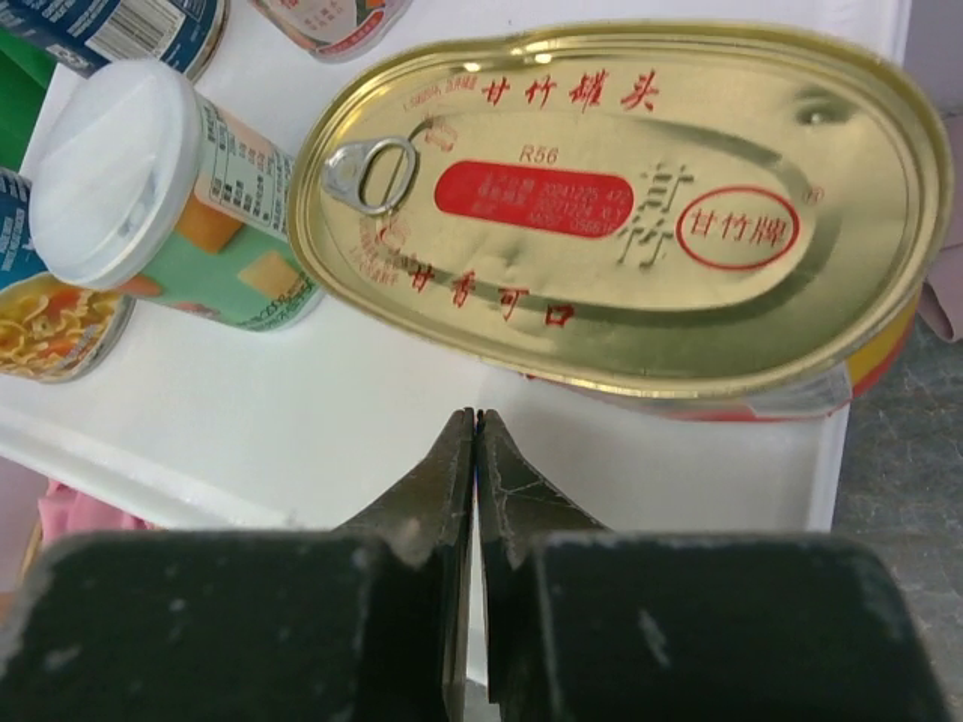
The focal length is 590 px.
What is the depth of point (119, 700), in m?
0.03
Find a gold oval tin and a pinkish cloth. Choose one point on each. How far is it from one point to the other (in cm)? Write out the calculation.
Gold oval tin: at (637, 209), depth ≈ 10.8 cm
Pinkish cloth: at (941, 304), depth ≈ 35.2 cm
Offset in the image plane ≈ 25.0 cm
Depth offset = 35.2 - 10.8 = 24.4 cm
Distance = √(offset in the image plane² + depth offset²) = √(25.0² + 24.4²) = 34.9 cm
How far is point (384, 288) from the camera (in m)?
0.13
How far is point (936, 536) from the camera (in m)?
0.35
